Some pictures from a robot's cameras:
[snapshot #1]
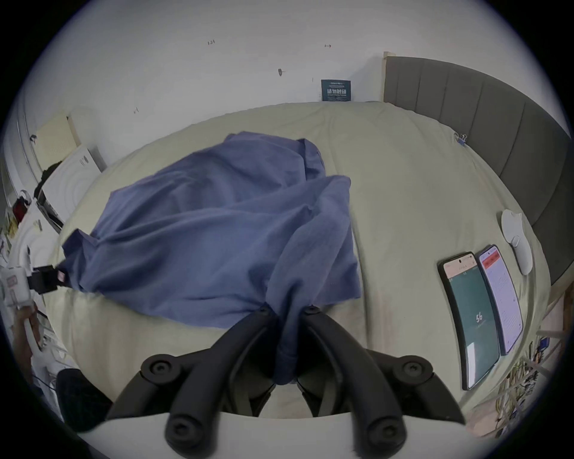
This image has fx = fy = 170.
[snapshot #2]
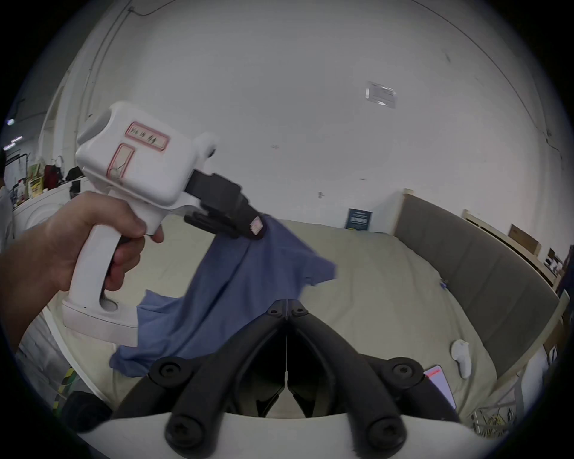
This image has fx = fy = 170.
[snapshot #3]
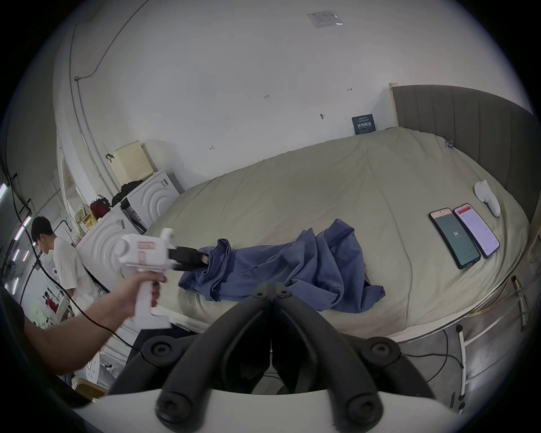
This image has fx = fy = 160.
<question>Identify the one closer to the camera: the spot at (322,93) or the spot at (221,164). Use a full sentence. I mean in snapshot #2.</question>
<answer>Of the spot at (322,93) and the spot at (221,164), nearest the camera position is the spot at (322,93).</answer>
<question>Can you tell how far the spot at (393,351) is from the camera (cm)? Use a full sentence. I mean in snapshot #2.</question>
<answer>The depth at the spot at (393,351) is 30.4 cm.</answer>
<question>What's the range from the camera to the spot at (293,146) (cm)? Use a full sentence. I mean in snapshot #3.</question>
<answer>The camera is separated from the spot at (293,146) by 119.5 cm.</answer>
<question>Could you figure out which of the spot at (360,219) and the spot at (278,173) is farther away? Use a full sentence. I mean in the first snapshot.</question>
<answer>Out of the spot at (360,219) and the spot at (278,173), the one further from the camera is the spot at (278,173).</answer>
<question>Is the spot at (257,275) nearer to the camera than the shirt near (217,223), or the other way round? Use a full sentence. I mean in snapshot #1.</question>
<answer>Looking at the shirt near (217,223) and the spot at (257,275), what sits nearer the lens is the spot at (257,275).</answer>
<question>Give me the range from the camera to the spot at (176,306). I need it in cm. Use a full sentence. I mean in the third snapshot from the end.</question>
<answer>Along the camera's viewing axis, the spot at (176,306) is 13.9 cm out.</answer>
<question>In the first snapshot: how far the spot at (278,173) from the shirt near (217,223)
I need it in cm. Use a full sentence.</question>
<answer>The spot at (278,173) and the shirt near (217,223) are 11.3 cm apart.</answer>
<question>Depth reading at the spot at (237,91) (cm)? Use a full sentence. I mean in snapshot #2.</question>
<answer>Looking through the camera, the spot at (237,91) is about 88.6 cm away.</answer>
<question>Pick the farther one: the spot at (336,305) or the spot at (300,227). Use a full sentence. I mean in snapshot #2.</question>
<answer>Of the spot at (336,305) and the spot at (300,227), the one with the larger depth is the spot at (300,227).</answer>
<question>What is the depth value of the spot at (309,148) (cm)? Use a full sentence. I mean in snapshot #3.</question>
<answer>The distance from the camera to the spot at (309,148) comes out to 101.3 cm.</answer>
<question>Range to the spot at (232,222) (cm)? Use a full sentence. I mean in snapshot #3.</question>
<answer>Measured from the camera, the spot at (232,222) is 58.0 cm away.</answer>
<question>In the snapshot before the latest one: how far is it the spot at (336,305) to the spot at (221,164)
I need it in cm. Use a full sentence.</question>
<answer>The spot at (336,305) and the spot at (221,164) sit about 111.1 cm from each other.</answer>
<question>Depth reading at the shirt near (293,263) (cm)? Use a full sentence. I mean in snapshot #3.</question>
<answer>The estimated depth of the shirt near (293,263) from the camera is 27.3 cm.</answer>
